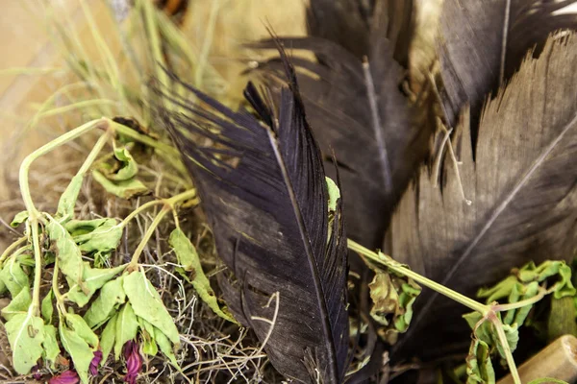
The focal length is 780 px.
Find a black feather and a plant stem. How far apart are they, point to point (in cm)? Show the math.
Black feather: pixel (270, 225), depth: about 25.9 cm
Plant stem: pixel (419, 278), depth: about 27.3 cm
Difference in the image plane: about 5.6 cm
Depth difference = 27.3 - 25.9 = 1.4 cm
Distance = sqrt(difference in the image plane^2 + depth difference^2) = sqrt(5.6^2 + 1.4^2) = 5.8 cm
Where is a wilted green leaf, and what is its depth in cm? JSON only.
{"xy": [195, 272], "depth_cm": 27.2}
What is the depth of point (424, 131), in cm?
32.2
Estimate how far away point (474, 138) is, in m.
0.302
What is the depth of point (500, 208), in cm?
29.9
